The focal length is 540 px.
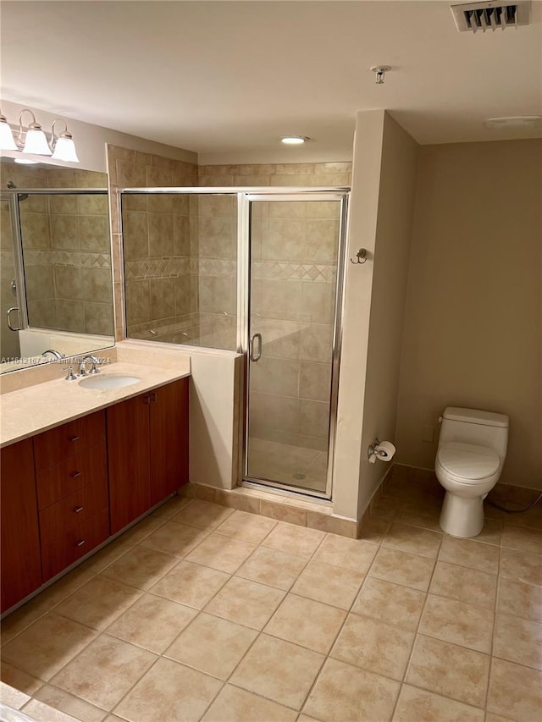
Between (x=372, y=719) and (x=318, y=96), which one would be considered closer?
(x=372, y=719)

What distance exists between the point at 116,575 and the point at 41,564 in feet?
1.33

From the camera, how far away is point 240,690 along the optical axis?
205 centimetres

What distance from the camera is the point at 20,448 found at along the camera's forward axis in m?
2.23

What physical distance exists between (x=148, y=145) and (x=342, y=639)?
122 inches

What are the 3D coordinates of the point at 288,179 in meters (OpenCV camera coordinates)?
(0.13, -1.31, 3.89)

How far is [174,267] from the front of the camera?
393 centimetres

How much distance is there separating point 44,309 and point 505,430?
9.23 feet

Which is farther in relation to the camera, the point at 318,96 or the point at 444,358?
the point at 444,358

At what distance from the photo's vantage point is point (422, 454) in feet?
12.5

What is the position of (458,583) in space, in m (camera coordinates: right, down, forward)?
(0.95, 1.13, 2.73)

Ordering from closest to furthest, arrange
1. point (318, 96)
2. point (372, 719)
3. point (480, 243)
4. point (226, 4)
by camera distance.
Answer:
1. point (226, 4)
2. point (372, 719)
3. point (318, 96)
4. point (480, 243)

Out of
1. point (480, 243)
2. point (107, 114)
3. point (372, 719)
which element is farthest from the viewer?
point (480, 243)

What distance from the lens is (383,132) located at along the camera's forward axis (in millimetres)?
2588

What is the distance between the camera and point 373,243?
2.72 metres

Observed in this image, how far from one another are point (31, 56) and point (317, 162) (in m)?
2.24

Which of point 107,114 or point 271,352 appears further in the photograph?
point 271,352

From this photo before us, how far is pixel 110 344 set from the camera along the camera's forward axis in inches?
137

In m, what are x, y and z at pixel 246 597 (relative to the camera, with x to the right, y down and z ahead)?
(-0.12, 1.14, 2.58)

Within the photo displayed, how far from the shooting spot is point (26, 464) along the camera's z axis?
7.48ft

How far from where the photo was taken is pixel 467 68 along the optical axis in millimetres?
1892

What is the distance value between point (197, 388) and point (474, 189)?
2.12m

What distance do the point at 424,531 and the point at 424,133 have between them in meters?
2.31
